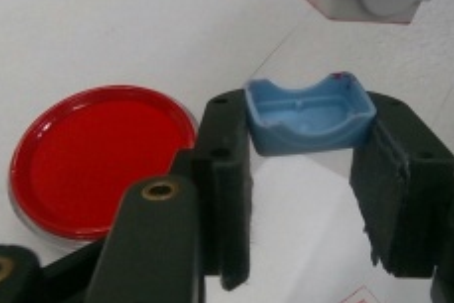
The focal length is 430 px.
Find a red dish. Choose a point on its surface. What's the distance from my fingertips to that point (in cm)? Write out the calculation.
Where the fingertips would meet: at (292, 149), depth ≈ 10.8 cm
Red dish: at (102, 159), depth ≈ 18.0 cm
Ahead = object depth - fingertip depth = 18.0 - 10.8 = 7.2 cm
Right of the fingertips ≈ -7.6 cm
Down from the fingertips ≈ 0.1 cm
Straight-line distance = sqrt(ahead^2 + right^2 + down^2) = sqrt(7.2^2 + (-7.6)^2 + 0.1^2) = 10.5 cm
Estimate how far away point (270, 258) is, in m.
0.170
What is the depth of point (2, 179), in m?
0.187
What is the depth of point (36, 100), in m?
0.213
